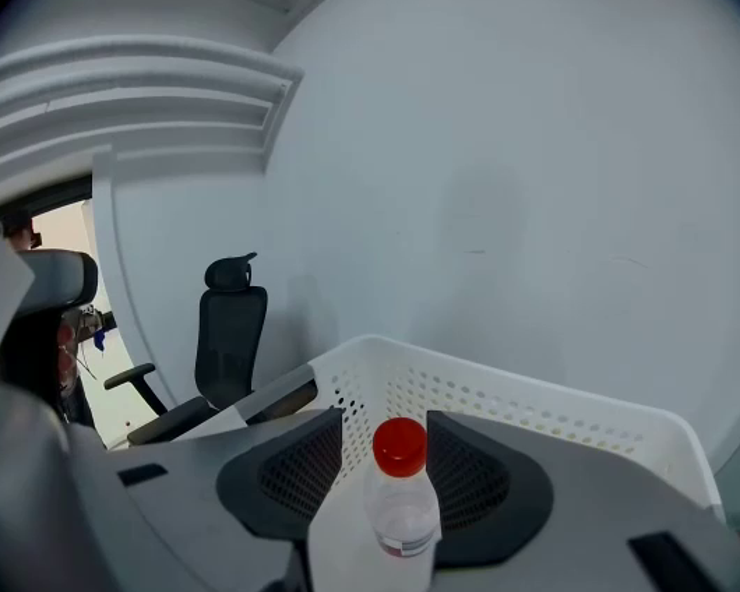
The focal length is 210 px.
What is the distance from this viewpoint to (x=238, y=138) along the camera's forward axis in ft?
3.476

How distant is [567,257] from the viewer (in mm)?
424

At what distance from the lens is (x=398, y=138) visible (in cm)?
63.3

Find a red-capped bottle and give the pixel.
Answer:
[401, 499]

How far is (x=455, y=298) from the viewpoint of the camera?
67.2 cm

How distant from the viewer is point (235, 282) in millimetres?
830

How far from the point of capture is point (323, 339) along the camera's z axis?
129.7 centimetres

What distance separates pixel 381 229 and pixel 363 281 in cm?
24.4

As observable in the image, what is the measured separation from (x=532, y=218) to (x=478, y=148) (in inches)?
9.87

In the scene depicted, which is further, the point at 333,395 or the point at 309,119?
the point at 309,119

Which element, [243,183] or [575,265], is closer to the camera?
[575,265]

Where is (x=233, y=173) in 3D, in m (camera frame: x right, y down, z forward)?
(-0.853, -0.764, 1.107)

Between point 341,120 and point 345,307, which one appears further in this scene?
point 345,307

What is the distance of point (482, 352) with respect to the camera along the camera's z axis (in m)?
0.653

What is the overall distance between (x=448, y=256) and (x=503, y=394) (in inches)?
21.55

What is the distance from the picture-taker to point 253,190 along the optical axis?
4.001ft

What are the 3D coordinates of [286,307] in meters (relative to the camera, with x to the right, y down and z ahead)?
(-0.608, 0.084, 1.498)

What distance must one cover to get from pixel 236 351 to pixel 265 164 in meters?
1.163
